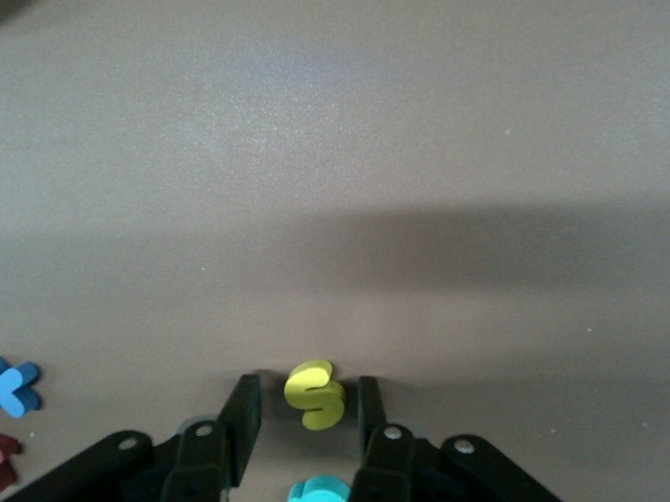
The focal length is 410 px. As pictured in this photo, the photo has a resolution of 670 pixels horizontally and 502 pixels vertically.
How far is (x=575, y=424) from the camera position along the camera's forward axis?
0.148 meters

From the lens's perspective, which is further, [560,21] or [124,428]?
[124,428]

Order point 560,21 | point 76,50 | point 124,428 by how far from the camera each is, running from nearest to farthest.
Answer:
point 560,21, point 76,50, point 124,428

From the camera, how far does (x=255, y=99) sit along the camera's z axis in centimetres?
14.3

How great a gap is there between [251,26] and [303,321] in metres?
0.107

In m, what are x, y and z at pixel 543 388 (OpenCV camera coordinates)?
(0.075, 0.050, 0.147)

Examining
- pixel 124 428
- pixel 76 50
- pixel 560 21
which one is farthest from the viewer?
pixel 124 428

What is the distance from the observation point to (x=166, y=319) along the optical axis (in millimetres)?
161

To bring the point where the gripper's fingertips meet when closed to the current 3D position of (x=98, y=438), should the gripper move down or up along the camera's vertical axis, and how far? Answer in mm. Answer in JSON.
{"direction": "down", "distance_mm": 20}

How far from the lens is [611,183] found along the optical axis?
0.134 m

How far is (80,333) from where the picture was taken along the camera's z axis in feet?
0.545

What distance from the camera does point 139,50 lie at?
0.478 feet

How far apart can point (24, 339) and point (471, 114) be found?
0.651 feet

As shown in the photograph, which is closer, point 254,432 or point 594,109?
point 594,109

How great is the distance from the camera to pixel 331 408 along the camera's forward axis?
0.146 metres

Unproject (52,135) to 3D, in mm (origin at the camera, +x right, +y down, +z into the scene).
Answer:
(-110, -45, 155)

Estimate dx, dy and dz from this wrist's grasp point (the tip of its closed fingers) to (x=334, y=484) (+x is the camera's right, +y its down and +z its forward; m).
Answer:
(0.010, 0.031, -0.006)

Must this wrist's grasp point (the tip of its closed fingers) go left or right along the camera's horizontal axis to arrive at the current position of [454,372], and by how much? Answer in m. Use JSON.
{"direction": "right", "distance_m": 0.054}

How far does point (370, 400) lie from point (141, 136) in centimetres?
12.7

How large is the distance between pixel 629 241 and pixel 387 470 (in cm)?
11.1

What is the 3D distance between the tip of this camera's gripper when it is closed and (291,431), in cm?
1.4

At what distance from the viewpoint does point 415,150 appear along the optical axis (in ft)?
0.458

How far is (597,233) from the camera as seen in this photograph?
0.136 m

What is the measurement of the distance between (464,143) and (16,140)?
0.556ft

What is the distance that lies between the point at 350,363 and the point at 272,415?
39 mm

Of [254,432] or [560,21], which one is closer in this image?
[560,21]

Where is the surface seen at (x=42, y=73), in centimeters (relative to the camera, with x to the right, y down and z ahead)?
(-11.1, -6.8, 15.1)
